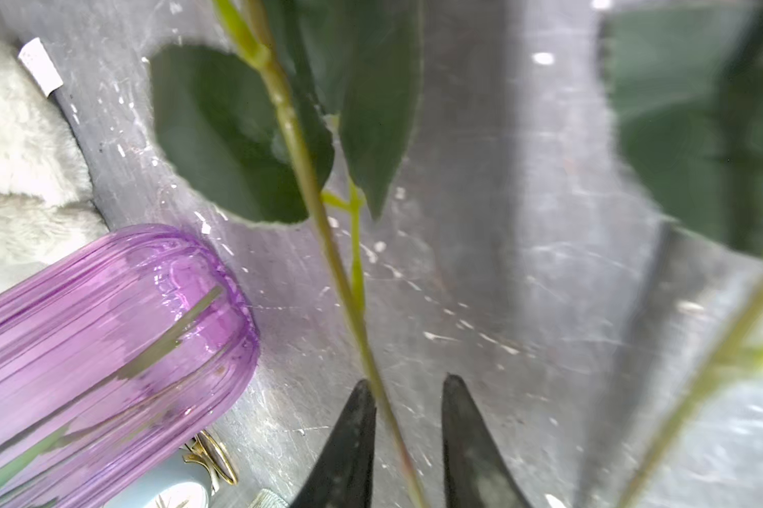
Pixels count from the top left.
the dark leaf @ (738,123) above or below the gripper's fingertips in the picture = above
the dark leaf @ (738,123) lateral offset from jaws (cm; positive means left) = -5.0
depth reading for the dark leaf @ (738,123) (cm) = 5.3
